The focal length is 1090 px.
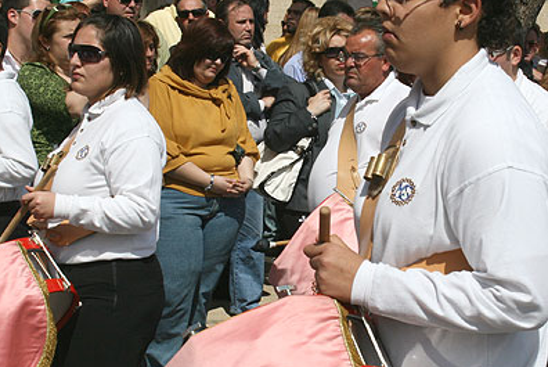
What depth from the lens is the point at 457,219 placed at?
242cm

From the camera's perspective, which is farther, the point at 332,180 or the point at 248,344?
the point at 332,180

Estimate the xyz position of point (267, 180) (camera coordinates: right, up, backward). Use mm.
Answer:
(-43, 19, -7590)

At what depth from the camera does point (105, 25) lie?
425 cm

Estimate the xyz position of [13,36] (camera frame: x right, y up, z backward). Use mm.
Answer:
(-1641, 923, -6995)

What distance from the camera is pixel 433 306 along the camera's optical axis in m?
2.40

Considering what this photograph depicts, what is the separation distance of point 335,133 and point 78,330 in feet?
5.49

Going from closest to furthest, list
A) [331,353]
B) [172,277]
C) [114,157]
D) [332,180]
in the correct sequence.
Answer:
[331,353], [114,157], [332,180], [172,277]

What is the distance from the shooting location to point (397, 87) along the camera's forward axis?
15.7 feet

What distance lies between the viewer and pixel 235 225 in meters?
7.00

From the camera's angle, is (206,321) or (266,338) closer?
(266,338)

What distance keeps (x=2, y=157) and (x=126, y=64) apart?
1148mm

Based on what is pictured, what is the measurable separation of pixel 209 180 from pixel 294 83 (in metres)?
1.41

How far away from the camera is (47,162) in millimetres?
4418

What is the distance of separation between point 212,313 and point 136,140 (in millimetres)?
4441

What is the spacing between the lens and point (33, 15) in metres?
6.98

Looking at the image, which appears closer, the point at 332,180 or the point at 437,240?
the point at 437,240

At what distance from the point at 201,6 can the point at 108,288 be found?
4.71 m

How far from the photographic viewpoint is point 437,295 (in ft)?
7.89

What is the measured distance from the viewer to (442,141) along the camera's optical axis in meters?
2.50

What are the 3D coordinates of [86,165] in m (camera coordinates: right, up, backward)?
(-0.70, 0.07, -4.15)

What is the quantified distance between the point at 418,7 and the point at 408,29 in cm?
6

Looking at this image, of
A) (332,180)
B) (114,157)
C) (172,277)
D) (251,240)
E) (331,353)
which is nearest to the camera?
(331,353)
